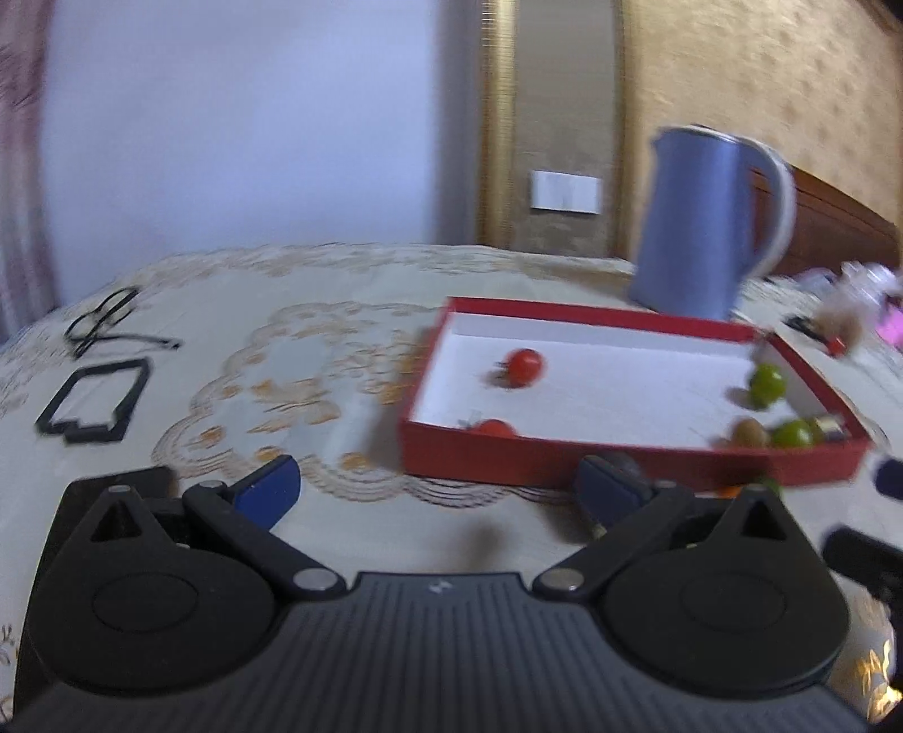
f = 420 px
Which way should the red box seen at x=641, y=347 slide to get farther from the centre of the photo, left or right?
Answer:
right
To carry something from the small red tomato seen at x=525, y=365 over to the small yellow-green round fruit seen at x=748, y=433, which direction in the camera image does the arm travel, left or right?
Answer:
right
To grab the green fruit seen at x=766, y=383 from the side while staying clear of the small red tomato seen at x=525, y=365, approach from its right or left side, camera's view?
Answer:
right
